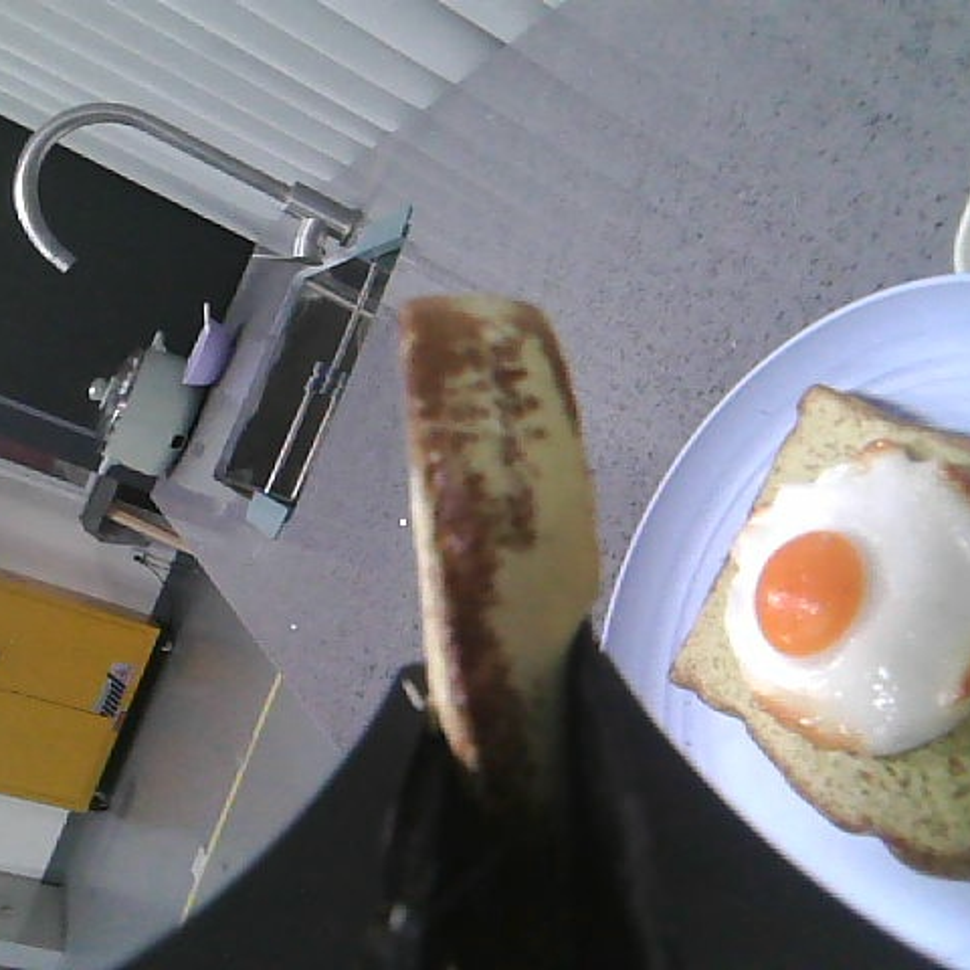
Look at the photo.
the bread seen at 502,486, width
about 1.9 centimetres
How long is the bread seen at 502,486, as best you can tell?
about 5.6 centimetres
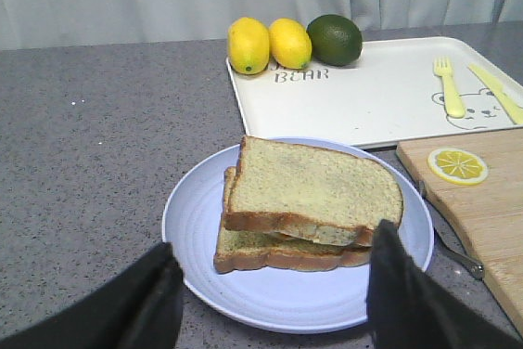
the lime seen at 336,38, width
about 7.1 centimetres
